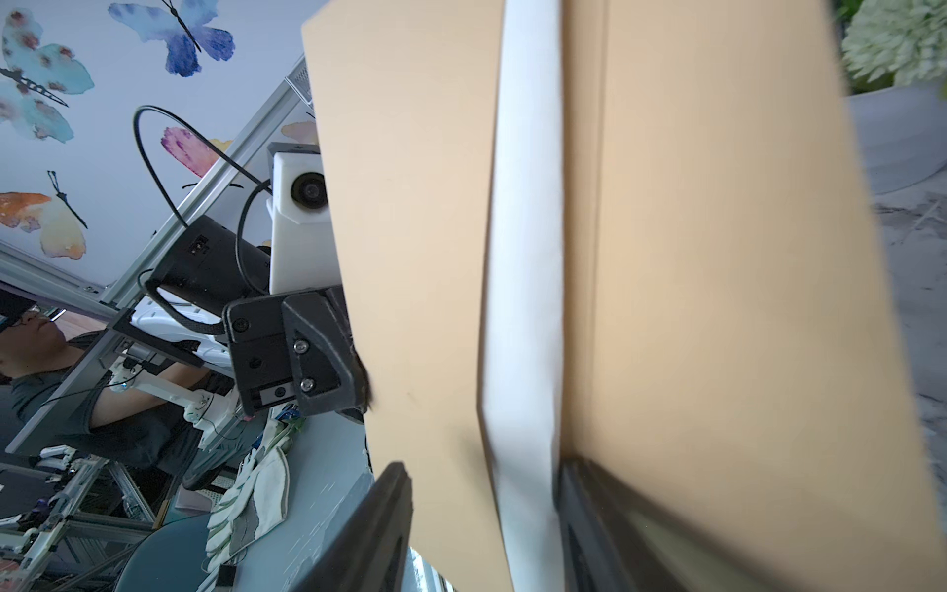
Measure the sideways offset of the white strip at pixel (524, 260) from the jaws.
right by 0.4 in

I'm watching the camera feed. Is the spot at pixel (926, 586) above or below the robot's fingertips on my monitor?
below

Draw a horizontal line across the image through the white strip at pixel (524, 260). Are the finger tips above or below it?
below

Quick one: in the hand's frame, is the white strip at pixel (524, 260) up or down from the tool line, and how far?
up by 2.4 in

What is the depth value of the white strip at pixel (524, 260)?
approx. 2.9 in

